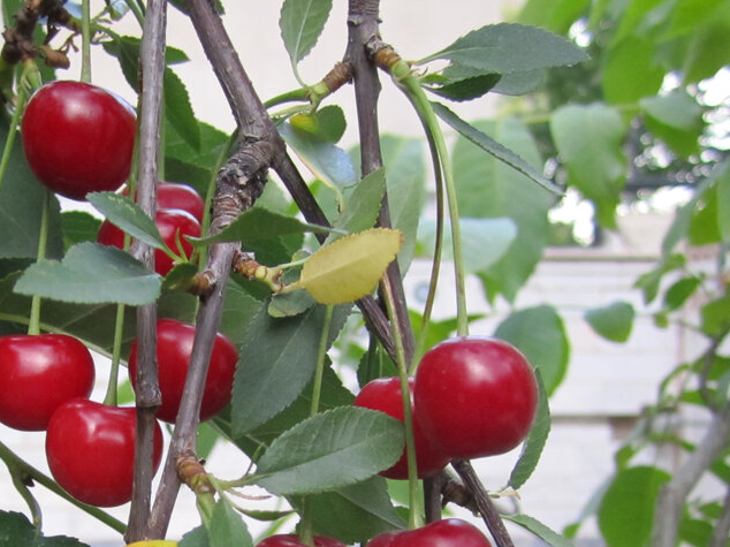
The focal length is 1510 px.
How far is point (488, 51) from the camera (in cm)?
25.1
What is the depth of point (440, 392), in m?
0.217
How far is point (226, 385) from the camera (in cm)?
23.9
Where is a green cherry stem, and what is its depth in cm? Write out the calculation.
Position in the image: (443, 159)
Edge pixels: (400, 58), (466, 334)
Size in pixels = √((466 − 400)² + (334 − 58)²) = 284 px
Actual size ≈ 4.4 cm
Distance from the camera = focal length × actual size / size in pixels = 1510 × 4.4 / 284 = 23.4 cm
